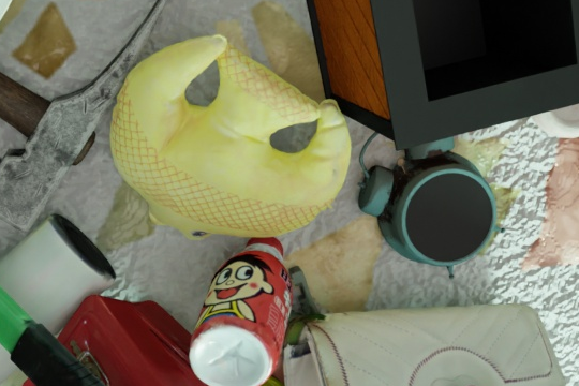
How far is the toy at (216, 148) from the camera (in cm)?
68.4
